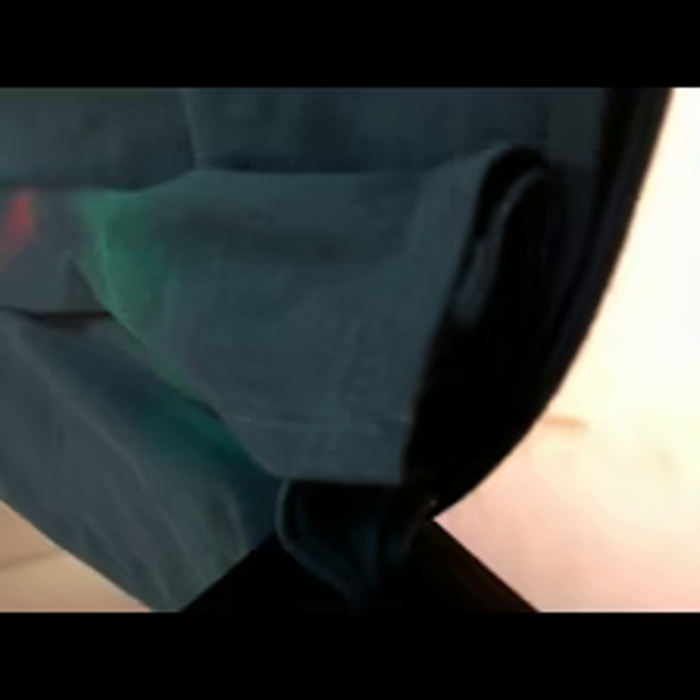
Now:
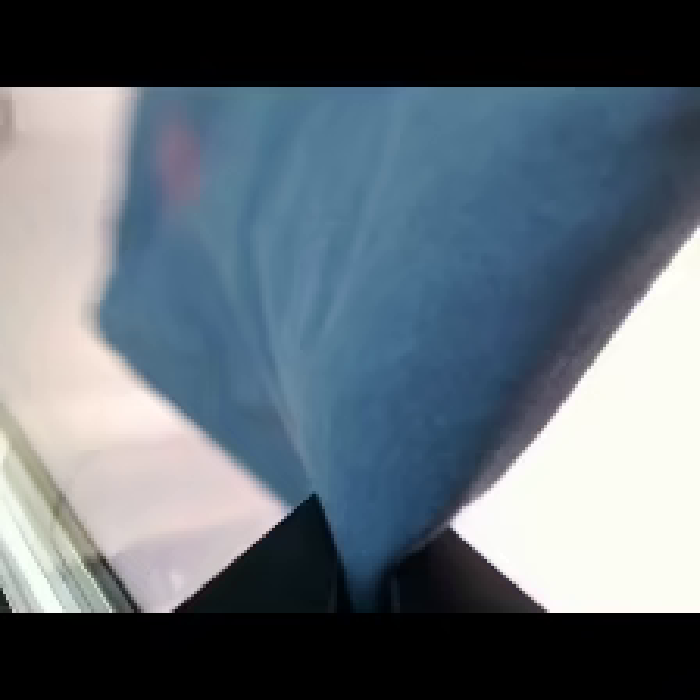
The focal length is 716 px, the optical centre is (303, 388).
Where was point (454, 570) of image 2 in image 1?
on the gripper
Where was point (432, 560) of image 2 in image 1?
on the gripper
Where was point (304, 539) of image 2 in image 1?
on the gripper
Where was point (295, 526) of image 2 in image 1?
on the gripper
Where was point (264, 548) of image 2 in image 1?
on the gripper
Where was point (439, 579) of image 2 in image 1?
on the gripper
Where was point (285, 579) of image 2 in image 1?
on the gripper
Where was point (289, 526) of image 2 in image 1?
on the gripper
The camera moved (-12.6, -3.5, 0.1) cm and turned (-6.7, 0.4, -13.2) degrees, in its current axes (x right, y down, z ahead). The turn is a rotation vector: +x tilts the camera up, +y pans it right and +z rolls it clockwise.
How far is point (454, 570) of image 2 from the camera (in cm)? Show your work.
Same point in image 1: it moves with the camera, so can't triangulate
Depth ≈ 11.6 cm
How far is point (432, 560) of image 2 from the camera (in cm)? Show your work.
Same point in image 1: it moves with the camera, so can't triangulate
Depth ≈ 11.9 cm
